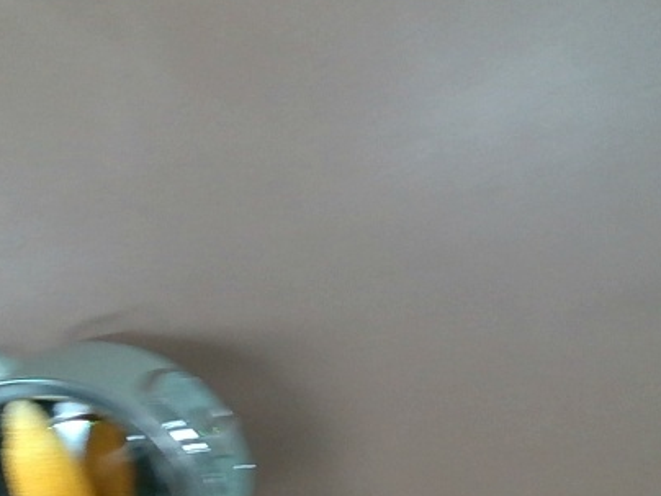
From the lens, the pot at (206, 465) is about 45.3 centimeters away.
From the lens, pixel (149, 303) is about 54.3 centimeters away.
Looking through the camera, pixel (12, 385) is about 40.8 centimeters away.
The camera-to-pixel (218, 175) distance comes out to 53.7 centimeters.
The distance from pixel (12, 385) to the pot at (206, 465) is 14.7 centimeters.
